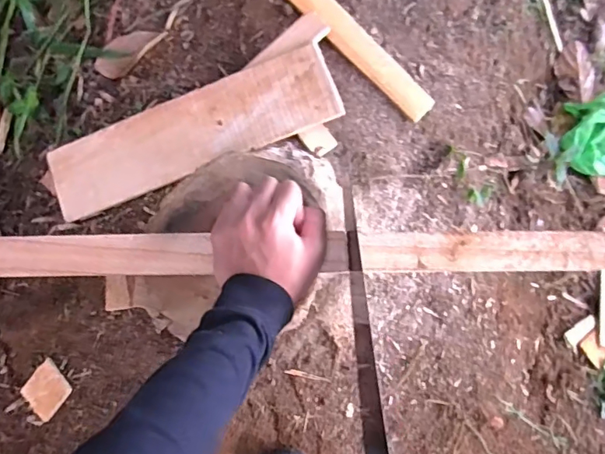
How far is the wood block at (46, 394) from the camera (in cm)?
64.9
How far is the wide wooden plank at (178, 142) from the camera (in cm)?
67.0
